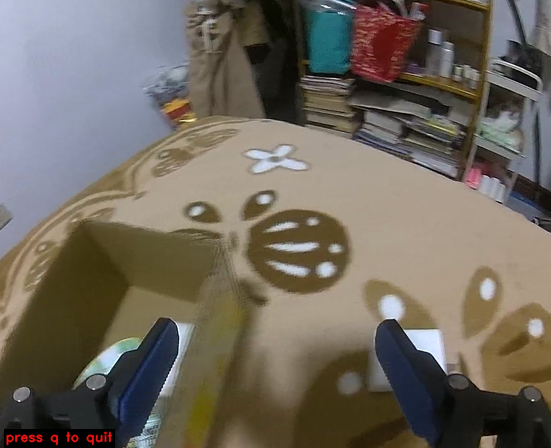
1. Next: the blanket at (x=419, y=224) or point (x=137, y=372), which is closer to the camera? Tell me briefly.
Point (x=137, y=372), it seems.
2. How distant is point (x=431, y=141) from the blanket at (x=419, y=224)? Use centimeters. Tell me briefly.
About 80.1 centimetres.
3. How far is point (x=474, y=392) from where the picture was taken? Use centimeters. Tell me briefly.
5.8 centimetres or so.
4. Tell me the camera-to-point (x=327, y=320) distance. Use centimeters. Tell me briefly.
The camera is 24.9 centimetres from point (x=327, y=320).
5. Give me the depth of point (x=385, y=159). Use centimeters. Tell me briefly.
About 43.4 centimetres from the camera.
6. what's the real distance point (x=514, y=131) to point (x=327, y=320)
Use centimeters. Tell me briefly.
My estimate is 96.4 centimetres.
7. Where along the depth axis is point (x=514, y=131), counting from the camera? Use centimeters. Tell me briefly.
69.0 centimetres, roughly.
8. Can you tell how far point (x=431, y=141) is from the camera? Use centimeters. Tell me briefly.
It's 93.8 centimetres away.
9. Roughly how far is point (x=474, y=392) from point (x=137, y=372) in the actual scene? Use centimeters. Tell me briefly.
Around 10.1 centimetres, point to point.
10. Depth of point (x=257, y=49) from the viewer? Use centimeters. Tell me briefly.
Point (x=257, y=49) sits about 104.3 centimetres away.
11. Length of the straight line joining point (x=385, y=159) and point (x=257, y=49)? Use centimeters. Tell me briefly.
About 90.3 centimetres apart.
